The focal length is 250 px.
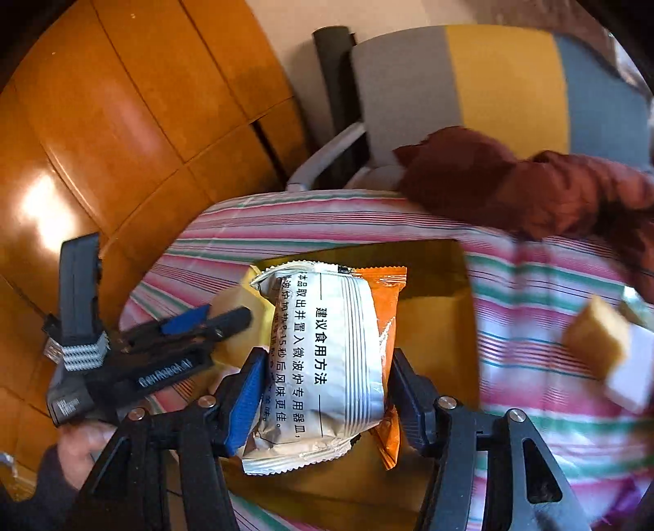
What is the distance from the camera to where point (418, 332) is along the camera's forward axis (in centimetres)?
24.1

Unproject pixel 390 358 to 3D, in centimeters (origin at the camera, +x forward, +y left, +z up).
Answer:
(10.1, -2.7, -3.0)

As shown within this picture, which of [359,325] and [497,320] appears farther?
[497,320]

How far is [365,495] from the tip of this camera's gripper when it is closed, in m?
0.150

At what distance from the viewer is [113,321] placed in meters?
0.662

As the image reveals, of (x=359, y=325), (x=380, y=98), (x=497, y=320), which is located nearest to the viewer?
(x=359, y=325)

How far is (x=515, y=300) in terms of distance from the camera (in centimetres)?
22.0

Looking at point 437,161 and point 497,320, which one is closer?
point 497,320

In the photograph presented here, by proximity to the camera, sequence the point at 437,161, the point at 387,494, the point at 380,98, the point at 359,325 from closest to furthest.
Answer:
the point at 359,325
the point at 387,494
the point at 437,161
the point at 380,98

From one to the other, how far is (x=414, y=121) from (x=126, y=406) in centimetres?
97.8

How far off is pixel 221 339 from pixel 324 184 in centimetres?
121.6

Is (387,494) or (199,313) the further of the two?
(199,313)

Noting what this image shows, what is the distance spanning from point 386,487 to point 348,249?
25.0 cm

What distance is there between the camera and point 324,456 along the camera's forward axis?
9.9 cm

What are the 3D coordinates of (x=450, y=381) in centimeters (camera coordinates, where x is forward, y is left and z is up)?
(19.7, -11.3, -8.6)

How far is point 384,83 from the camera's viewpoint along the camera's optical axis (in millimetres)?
651

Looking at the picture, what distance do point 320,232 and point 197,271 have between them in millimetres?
298

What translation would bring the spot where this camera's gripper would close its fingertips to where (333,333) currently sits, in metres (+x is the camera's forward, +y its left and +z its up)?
(-0.029, -0.002, 0.018)

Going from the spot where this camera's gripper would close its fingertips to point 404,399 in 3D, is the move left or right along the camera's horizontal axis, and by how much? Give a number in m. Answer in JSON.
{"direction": "right", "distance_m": 0.029}

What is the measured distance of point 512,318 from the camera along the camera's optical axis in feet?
0.689

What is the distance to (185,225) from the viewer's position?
2.807 ft

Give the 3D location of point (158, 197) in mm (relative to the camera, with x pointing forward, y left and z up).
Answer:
(729, 612, 325)

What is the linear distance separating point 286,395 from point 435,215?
0.334m

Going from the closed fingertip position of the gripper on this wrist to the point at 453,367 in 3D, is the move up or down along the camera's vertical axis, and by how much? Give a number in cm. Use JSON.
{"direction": "down", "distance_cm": 3.8}

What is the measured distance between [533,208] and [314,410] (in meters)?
0.306

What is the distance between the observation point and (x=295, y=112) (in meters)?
1.118

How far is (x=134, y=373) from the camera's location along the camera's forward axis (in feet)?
0.354
